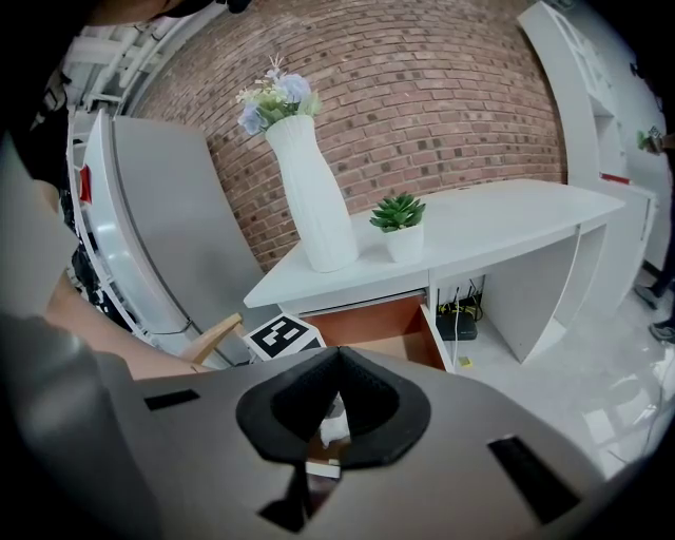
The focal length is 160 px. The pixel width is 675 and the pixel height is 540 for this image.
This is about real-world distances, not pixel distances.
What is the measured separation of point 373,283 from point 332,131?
726 millimetres

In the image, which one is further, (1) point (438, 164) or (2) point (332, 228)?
(1) point (438, 164)

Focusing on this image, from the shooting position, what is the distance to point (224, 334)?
1.119 ft

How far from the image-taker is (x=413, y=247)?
197 millimetres

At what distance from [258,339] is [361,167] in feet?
2.516

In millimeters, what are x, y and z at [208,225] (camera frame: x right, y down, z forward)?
(-598, -204, 593)

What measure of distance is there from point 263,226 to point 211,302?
1.607ft

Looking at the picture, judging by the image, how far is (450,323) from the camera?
2.629 feet

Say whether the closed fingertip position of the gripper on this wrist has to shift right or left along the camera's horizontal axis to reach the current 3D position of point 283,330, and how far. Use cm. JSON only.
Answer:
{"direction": "left", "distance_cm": 5.8}

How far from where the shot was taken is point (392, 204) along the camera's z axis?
0.186m

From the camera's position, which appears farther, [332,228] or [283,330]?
[332,228]

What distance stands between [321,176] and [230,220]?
771 mm

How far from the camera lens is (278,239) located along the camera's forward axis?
2.852ft

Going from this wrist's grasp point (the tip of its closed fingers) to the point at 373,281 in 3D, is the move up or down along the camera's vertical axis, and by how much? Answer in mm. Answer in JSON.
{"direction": "up", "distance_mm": 37}

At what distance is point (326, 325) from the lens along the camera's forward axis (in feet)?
1.261

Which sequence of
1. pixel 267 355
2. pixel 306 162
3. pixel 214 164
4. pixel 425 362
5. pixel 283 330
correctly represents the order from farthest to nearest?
1. pixel 214 164
2. pixel 425 362
3. pixel 306 162
4. pixel 283 330
5. pixel 267 355

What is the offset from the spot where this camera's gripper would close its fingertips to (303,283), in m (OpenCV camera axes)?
(-0.052, -0.031, 0.149)

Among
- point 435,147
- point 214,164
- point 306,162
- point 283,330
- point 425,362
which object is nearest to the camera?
point 283,330

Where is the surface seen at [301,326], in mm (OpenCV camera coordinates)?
(-44, 66, 176)

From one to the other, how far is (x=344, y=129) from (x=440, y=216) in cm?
60.4

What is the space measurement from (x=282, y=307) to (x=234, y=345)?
0.485m

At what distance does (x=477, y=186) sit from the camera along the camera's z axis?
0.581 m

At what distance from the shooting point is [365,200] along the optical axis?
0.729m

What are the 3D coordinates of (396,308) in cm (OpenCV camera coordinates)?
(12.6, 8.6, 33.8)

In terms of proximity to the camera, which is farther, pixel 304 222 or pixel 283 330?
pixel 304 222

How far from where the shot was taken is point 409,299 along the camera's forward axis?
32.2 centimetres

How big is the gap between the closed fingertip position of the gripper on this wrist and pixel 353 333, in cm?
31.0
